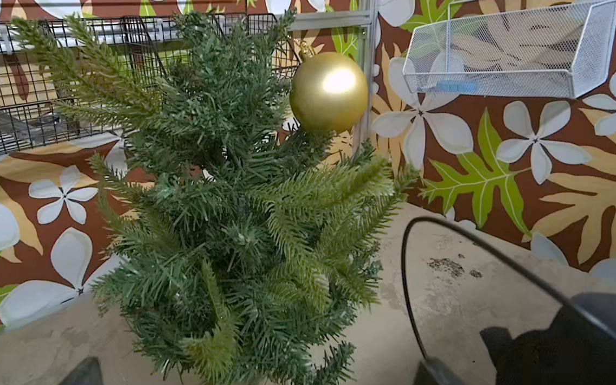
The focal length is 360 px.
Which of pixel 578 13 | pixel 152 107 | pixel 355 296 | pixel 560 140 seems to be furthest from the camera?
pixel 560 140

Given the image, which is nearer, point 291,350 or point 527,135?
point 291,350

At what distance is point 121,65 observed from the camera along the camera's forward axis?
20.1 cm

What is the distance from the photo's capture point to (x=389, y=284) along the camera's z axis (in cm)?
62.5

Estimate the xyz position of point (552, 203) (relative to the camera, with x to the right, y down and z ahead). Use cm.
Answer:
(44.4, 1.7, 74.4)

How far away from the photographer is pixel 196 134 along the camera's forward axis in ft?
0.887

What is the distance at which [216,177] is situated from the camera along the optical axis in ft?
0.901

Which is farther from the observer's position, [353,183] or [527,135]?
[527,135]

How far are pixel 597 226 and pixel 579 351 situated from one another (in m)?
0.675

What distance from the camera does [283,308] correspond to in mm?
262

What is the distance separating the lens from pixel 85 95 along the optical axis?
0.199 m

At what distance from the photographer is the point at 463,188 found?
0.863 metres

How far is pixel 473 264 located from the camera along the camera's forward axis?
68.5cm

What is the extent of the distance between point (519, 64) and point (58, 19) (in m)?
0.767

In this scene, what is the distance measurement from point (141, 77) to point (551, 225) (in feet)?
2.576

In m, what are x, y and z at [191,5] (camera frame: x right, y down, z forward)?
(-0.200, -0.299, 0.588)

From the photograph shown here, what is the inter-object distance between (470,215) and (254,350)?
2.406 feet

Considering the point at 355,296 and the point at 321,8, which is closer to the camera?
the point at 355,296

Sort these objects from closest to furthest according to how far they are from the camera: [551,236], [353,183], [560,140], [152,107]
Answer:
1. [353,183]
2. [152,107]
3. [560,140]
4. [551,236]

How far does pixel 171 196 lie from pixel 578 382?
193mm

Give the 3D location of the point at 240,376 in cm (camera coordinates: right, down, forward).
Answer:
(-4.4, 10.8, 23.1)

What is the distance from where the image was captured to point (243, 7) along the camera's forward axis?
0.658 meters

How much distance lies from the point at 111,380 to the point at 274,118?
0.389 meters
